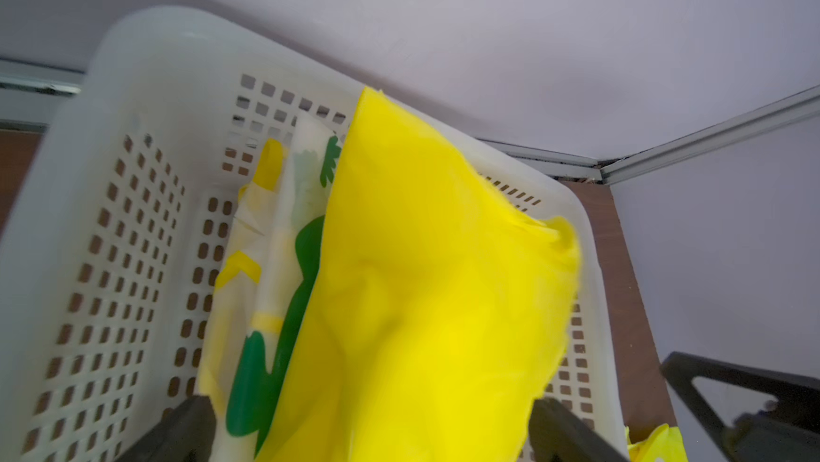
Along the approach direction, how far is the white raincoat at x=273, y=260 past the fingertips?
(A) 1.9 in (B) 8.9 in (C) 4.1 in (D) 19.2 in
(A)
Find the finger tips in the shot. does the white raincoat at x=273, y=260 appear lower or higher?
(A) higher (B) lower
(A)
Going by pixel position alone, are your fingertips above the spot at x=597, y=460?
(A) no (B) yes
(B)
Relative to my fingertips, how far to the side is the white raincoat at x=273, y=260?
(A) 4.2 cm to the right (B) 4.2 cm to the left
(B)
